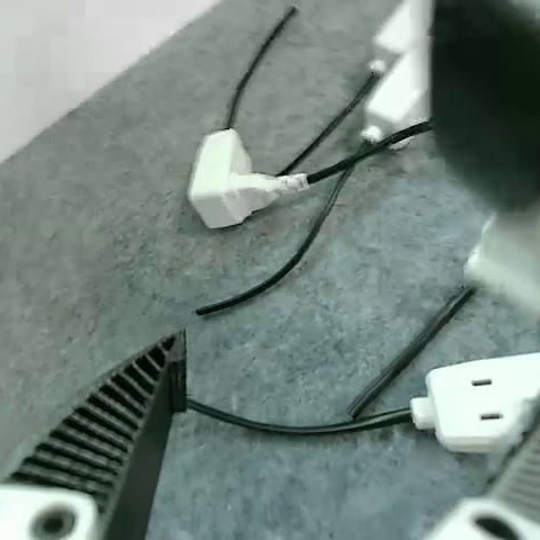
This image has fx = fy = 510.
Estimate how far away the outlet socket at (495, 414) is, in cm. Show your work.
Actual size ≈ 2.8 cm
Endpoints: (488, 359), (499, 444)
Size in pixels = √((499 - 488)² + (444 - 359)²) = 86 px
Distance = focal length × actual size / size in pixels = 510 × 2.8 / 86 = 16.6 cm
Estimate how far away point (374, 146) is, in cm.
24.3
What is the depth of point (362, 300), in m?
0.23
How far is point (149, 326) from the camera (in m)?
0.27
